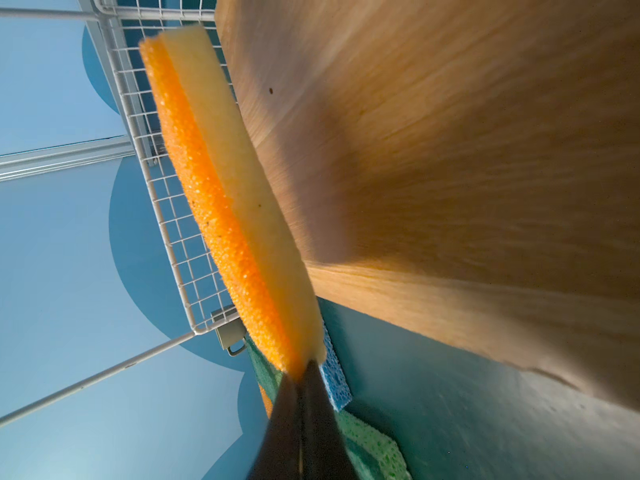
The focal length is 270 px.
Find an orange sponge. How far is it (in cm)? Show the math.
Position in the image: (227, 191)
Edge pixels: (162, 33), (304, 370)
Size in pixels = sqrt((304 - 162)**2 + (370 - 33)**2) = 366 px
Actual size ~ 11.2 cm
Distance = focal length * actual size / size in pixels = 270 * 11.2 / 366 = 8.3 cm
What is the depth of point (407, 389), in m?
0.133
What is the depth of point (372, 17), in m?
0.079
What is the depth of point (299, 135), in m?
0.132
